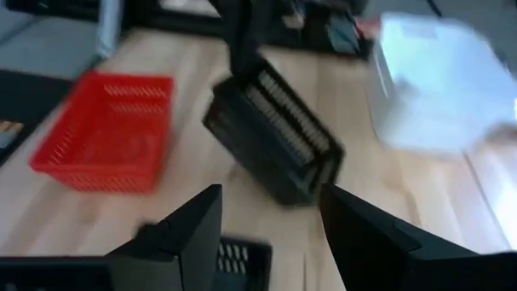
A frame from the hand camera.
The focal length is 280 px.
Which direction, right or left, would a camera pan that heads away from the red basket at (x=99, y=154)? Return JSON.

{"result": "right"}

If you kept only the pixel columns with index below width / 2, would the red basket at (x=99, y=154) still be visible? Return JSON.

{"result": "yes"}

